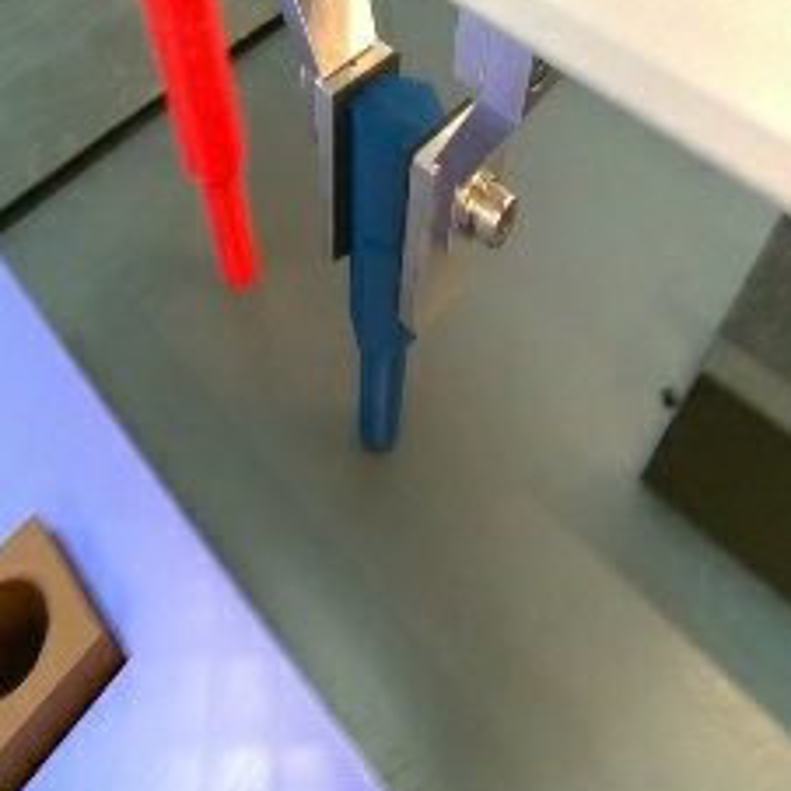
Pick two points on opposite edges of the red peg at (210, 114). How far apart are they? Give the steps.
Physical span: about 2.3 cm
Endpoints: (173, 121), (239, 109)
Span in the image = sqrt((239 - 173)^2 + (121 - 109)^2) = 67 px
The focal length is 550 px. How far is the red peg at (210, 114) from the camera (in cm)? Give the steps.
Distance = focal length * physical span / span in the image = 550 * 2.3 / 67 = 18.9 cm
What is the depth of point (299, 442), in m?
0.202
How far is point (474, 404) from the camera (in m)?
0.207
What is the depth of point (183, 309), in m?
0.236
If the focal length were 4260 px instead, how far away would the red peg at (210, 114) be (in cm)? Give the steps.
Distance = focal length * physical span / span in the image = 4260 * 2.3 / 67 = 146.2 cm
